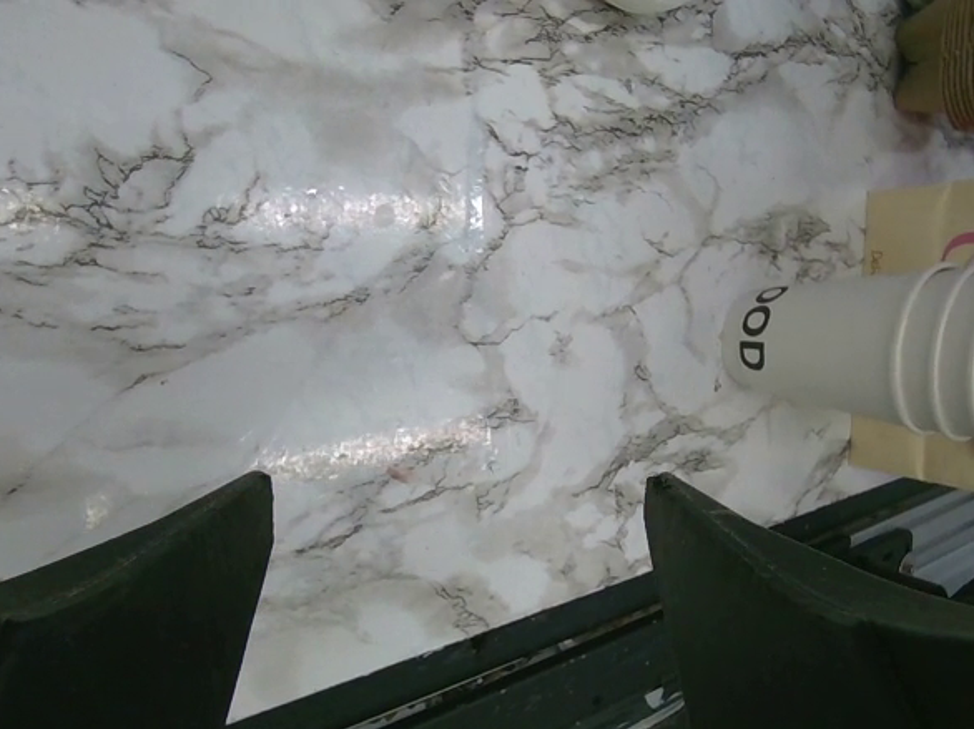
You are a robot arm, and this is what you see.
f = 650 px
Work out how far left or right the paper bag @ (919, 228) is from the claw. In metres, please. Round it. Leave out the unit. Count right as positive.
+0.30
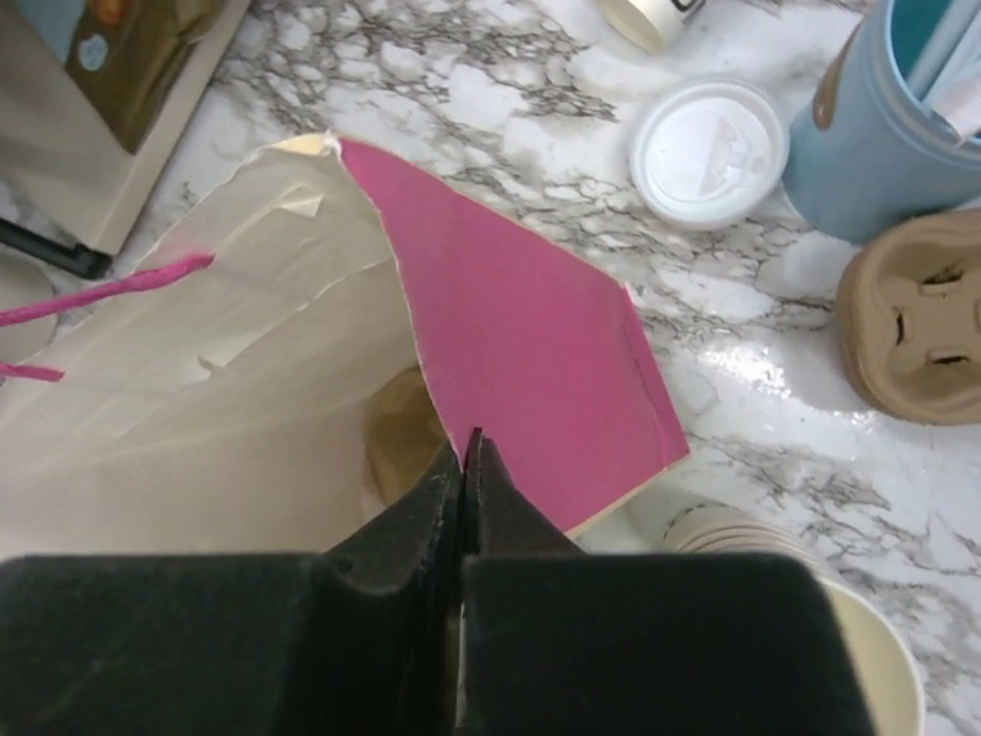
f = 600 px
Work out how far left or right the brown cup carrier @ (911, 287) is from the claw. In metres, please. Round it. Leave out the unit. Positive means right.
+0.24
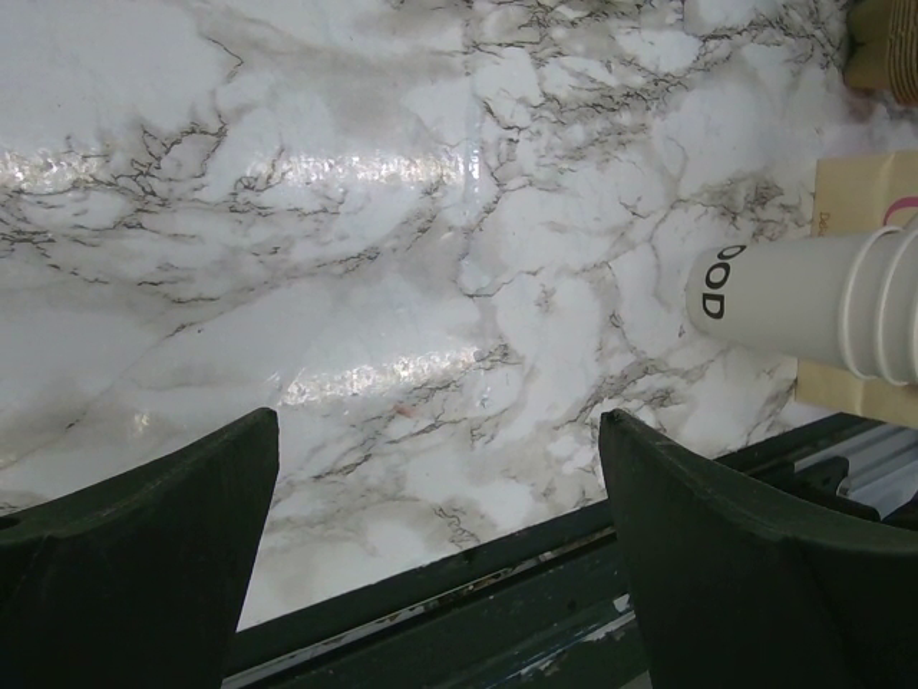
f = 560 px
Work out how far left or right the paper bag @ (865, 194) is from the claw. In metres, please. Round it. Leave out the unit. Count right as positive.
+0.32
